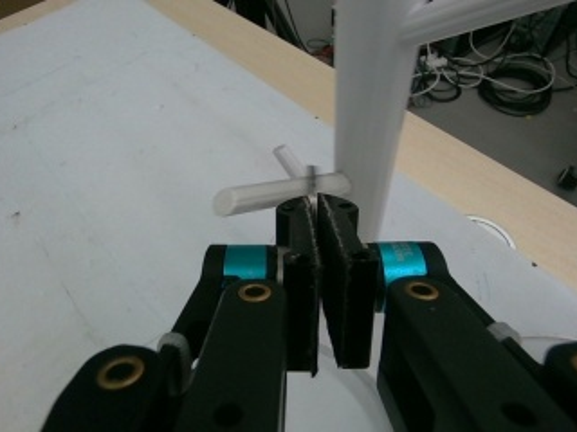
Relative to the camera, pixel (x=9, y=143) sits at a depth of 36 cm.
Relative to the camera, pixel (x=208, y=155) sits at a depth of 33 cm.
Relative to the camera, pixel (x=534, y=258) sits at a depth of 28 cm.
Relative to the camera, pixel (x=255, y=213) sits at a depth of 29 cm.
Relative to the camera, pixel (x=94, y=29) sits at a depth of 46 cm.
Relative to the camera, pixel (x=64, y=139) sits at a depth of 35 cm.
